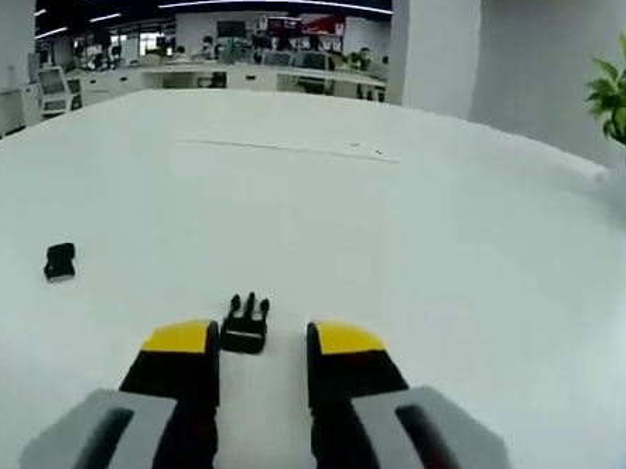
Query: Depth check: is point (236, 9) in front of the white table seen at (492, 254) from the camera's point of view?
Result: No.
Query: Depth check: is point (457, 287) in front of point (342, 173) from the camera's point of view?
Result: Yes.
Query: Depth check: is point (334, 253) in front of point (28, 108) from the camera's point of view?
Result: Yes.
Query: Depth check: is point (283, 38) in front of point (459, 6) from the camera's point of view?
Result: No.
Query: Taking depth into account, what's the distance between point (457, 287) and point (459, 6), in centimeters?
Result: 300.4
Query: How far would I have to move to get from point (342, 173) to the white table seen at (492, 254) in a straight line, in centimeters?
Result: 20.1
